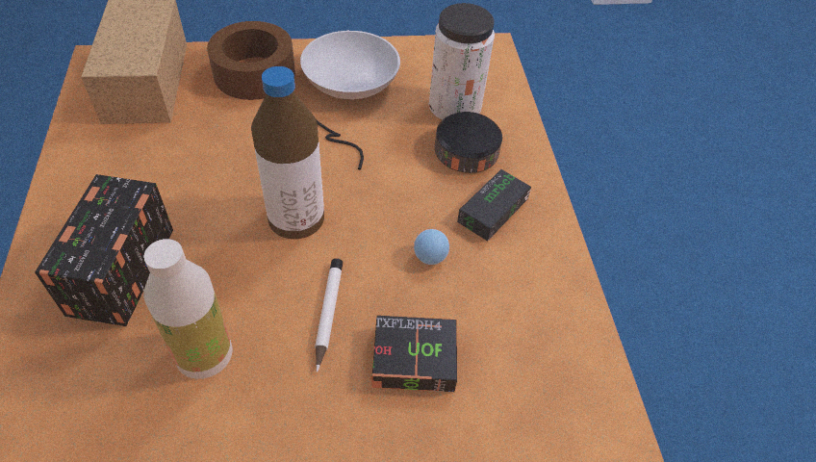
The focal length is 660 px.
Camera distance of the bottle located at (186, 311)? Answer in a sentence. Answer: In camera coordinates, the bottle located at (186, 311) has a depth of 22 inches.
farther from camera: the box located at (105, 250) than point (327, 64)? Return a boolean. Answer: false
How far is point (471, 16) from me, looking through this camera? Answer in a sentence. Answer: From where the picture was taken, point (471, 16) is about 32 inches away.
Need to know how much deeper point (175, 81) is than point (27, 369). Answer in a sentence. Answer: Along the depth axis, point (175, 81) lies beyond point (27, 369) by 10 inches.
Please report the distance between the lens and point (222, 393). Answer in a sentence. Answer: Point (222, 393) is at a depth of 25 inches.
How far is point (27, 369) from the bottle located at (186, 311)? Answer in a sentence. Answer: The estimated distance from the bottle located at (186, 311) to point (27, 369) is 8 inches.
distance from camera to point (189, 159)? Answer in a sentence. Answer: Point (189, 159) sits 33 inches from the camera.
